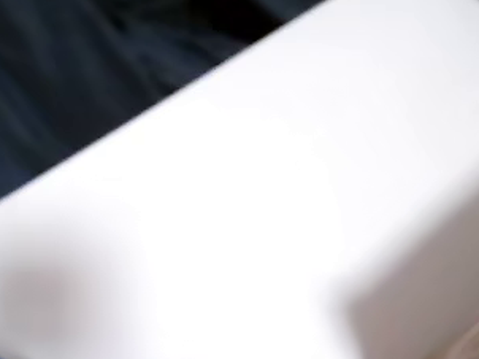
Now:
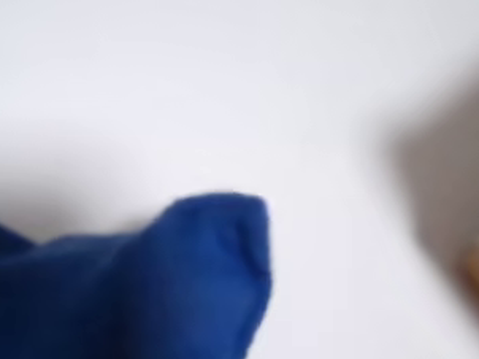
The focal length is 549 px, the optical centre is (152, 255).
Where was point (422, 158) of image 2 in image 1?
[366, 316]
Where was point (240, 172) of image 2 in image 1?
[239, 336]
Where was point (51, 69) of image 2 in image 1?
[105, 270]
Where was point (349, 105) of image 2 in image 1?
[312, 281]
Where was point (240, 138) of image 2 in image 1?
[237, 311]
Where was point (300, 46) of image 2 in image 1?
[275, 239]
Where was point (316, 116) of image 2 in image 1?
[289, 291]
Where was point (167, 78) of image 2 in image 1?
[184, 270]
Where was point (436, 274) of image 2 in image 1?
out of view
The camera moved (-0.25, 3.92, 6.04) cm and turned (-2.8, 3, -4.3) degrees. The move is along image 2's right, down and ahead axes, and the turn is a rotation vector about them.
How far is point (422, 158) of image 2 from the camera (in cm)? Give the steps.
Same point in image 1: (366, 316)
Lens distortion: small
With the camera's turn undone = (366, 316) rotated by (2.8, -3, 4.3) degrees = (329, 303)
Parallax in y = 303 - 158 = 145 px
Pixels from centre = 303 - 255 = 48 px
Depth = (focal length * move down - pixels from centre * move ahead) / parallax = (549 * 3.92 - 48 * 6.04) / 145 = (2152.08 - 289.92) / 145 = 1862.16 / 145 = 12.8 cm
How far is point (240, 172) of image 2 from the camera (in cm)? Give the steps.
Same point in image 1: (239, 336)
Lens distortion: small
With the camera's turn undone = (239, 336) rotated by (2.8, -3, 4.3) degrees = (204, 313)
Parallax in y = 313 - 172 = 141 px
Pixels from centre = 313 - 255 = 58 px
Depth = (focal length * move down - pixels from centre * move ahead) / parallax = (549 * 3.92 - 58 * 6.04) / 141 = (2152.08 - 350.32) / 141 = 1801.76 / 141 = 12.8 cm
